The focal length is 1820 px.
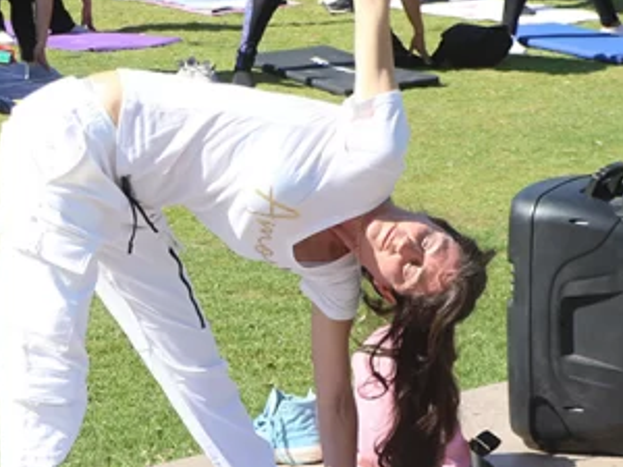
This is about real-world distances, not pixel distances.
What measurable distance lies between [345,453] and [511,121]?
6.33 meters

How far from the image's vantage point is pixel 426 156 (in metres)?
9.29

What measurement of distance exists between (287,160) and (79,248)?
0.45 meters

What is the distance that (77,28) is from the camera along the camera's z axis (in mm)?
13286

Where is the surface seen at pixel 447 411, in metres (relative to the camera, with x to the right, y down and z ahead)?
(0.29, 0.39, 3.98)

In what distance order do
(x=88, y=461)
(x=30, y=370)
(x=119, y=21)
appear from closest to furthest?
(x=30, y=370), (x=88, y=461), (x=119, y=21)

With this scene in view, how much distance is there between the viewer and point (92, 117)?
3622 millimetres

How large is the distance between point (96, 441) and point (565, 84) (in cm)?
670

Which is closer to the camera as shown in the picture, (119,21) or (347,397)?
(347,397)

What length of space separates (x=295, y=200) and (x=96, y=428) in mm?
1914

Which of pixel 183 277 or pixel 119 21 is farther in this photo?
pixel 119 21

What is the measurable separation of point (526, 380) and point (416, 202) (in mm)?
3074

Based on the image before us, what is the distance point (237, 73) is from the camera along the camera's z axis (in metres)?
11.0

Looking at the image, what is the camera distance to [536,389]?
17.0 ft

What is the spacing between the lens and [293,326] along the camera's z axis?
6.42 m

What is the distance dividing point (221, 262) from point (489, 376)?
1.67 m

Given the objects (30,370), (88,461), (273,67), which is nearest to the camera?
(30,370)

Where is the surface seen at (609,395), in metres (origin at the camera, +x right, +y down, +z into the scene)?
(0.82, 0.45, 5.10)

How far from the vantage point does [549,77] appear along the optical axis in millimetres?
11617

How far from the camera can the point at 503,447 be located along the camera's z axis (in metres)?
5.31

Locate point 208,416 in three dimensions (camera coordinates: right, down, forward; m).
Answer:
(-0.23, 0.40, 3.98)

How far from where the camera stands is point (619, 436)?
5.13 m

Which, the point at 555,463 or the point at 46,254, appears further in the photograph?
the point at 555,463
